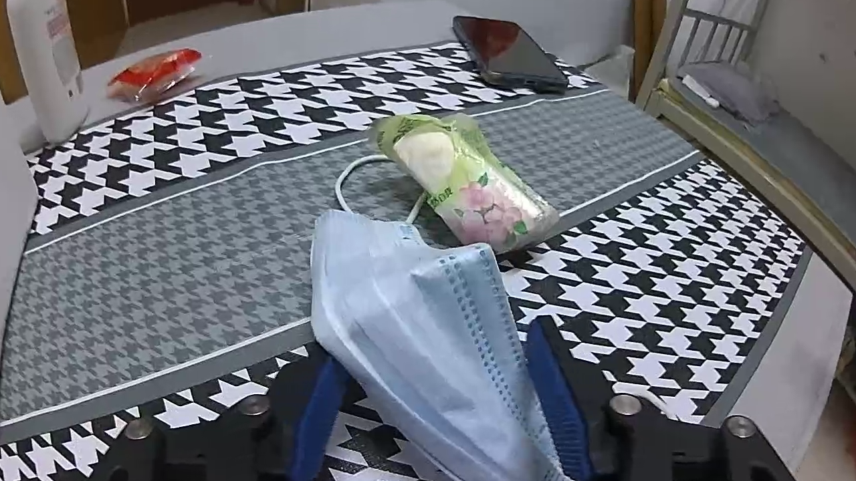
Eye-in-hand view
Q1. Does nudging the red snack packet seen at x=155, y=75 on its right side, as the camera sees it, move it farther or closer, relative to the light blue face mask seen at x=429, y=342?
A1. farther

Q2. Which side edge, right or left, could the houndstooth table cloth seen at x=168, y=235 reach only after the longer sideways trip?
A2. right

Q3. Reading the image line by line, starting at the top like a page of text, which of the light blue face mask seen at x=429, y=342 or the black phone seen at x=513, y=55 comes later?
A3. the light blue face mask

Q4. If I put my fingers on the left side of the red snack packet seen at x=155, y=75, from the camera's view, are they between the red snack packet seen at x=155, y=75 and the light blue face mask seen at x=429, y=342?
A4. no

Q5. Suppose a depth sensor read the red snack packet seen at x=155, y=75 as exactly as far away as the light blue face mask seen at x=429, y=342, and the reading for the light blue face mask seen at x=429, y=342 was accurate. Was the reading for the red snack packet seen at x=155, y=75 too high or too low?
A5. too low

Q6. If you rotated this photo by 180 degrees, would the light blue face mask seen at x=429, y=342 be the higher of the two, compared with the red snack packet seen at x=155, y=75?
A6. yes

